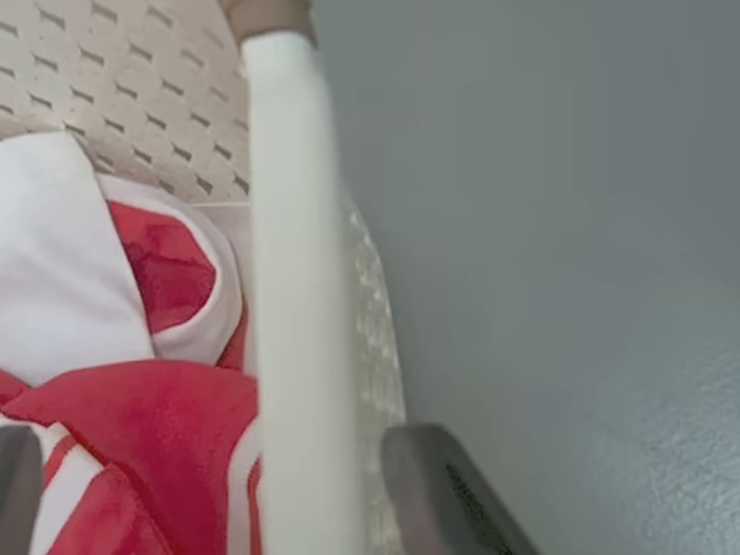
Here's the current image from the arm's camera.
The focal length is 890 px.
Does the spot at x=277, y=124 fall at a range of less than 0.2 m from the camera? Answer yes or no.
yes
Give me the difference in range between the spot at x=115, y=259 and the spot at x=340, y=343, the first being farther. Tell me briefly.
Estimated 0.112 m.
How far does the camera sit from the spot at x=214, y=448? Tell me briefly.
The spot at x=214, y=448 sits about 0.213 m away.
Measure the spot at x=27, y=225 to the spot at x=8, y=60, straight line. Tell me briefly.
roughly 0.039 m
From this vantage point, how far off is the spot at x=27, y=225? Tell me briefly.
The spot at x=27, y=225 sits about 0.209 m away.
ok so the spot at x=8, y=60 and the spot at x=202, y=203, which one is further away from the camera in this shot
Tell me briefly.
It's the spot at x=202, y=203.
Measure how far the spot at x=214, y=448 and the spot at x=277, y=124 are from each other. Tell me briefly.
About 0.124 m.
